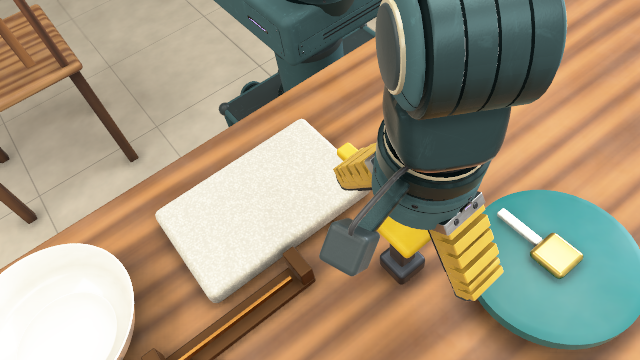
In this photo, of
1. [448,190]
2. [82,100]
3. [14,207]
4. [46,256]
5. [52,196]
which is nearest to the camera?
[448,190]

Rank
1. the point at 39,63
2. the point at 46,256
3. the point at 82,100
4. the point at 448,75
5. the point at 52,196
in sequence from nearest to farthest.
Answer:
1. the point at 448,75
2. the point at 46,256
3. the point at 39,63
4. the point at 52,196
5. the point at 82,100

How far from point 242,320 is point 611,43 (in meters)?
0.607

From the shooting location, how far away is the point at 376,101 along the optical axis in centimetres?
65.5

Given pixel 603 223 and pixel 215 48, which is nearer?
pixel 603 223

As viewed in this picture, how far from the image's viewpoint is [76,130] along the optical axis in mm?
1994

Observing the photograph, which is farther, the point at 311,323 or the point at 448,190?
the point at 311,323

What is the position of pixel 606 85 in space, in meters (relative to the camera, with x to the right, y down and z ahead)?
(0.368, -0.121, 0.623)

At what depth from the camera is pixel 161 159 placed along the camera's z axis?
1.846 meters

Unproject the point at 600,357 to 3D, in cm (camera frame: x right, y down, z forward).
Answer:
(25.4, 16.1, 43.9)

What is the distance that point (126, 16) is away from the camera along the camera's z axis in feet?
7.960

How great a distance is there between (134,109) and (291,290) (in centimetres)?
174.4

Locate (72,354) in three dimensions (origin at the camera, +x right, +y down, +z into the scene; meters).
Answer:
(-0.252, 0.178, 0.493)

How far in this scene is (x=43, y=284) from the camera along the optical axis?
533mm

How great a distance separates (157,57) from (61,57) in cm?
79.4

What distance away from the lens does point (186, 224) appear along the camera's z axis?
1.794 feet

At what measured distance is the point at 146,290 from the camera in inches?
20.95

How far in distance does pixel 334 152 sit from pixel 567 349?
31.3 cm

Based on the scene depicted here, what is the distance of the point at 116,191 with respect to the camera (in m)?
1.782

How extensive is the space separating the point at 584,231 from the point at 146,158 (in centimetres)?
167.3

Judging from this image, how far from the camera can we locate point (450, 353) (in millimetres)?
456

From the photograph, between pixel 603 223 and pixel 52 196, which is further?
pixel 52 196

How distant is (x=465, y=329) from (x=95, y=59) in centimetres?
225.6
